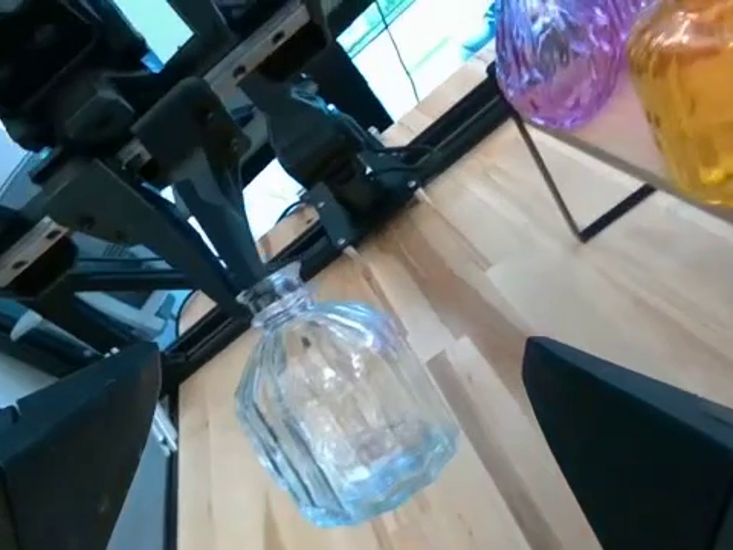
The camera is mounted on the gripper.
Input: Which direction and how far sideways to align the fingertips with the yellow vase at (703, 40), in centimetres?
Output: right: 12.0 centimetres
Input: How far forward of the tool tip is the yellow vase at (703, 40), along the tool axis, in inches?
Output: 3.1 inches
